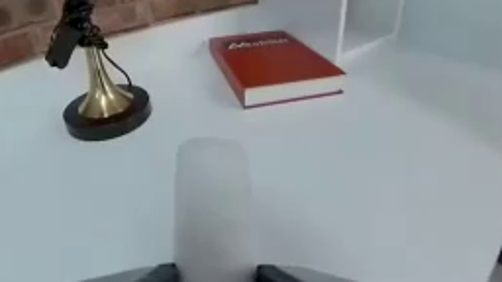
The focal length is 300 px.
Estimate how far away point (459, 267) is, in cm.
19.9
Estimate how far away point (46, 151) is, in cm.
37.3
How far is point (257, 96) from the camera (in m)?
0.430
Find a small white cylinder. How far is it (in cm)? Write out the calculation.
Pixel: (210, 171)
Edges: (175, 246), (251, 244)
Span in pixels = sqrt((251 - 175)**2 + (246 - 244)**2) = 76 px
Actual span ~ 3.0 cm
Distance = focal length * actual span / span in pixels = 300 * 3.0 / 76 = 11.8 cm
